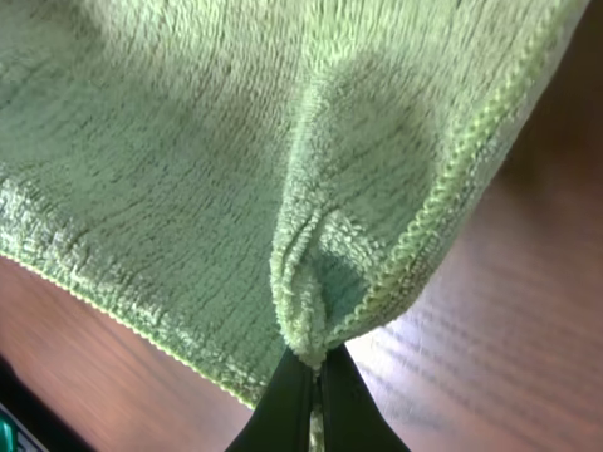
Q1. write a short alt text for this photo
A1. a black gripper pinching a fuzzy green cloth above a brown wooden surface.

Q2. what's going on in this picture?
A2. a soft light green cloth with stitched edges is being held at one edge by dark gripper tips over a shiny brown wood-look surface, with part of a dark object in the bottom left corner.

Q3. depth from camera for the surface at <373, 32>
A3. 126 millimeters.

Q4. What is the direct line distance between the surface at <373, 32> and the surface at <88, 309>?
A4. 257 millimeters.

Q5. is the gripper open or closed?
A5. closed, pinching some fabric

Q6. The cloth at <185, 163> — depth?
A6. 155 millimeters.

